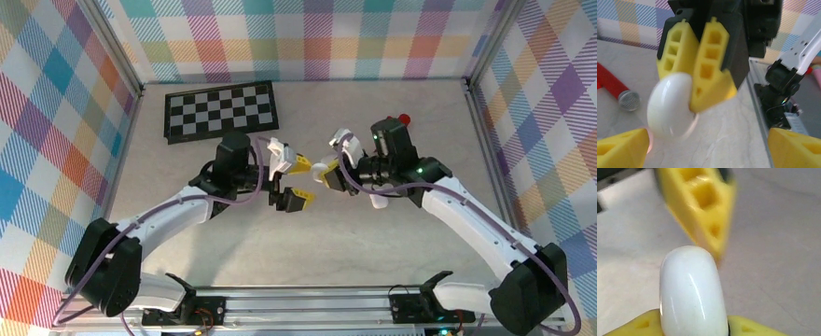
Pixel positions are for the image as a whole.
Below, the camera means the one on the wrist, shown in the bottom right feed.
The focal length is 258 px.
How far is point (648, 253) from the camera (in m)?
0.389
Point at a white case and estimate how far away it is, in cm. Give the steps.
Location: (692, 316)
Opposite edges: (660, 320), (726, 314)
Size in the image = sqrt((726 - 660)^2 + (320 - 314)^2) = 66 px
Real size ≈ 1.9 cm
Depth = focal length * real size / size in the image = 258 * 1.9 / 66 = 7.4 cm
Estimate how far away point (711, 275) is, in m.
0.078
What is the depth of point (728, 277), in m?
0.335
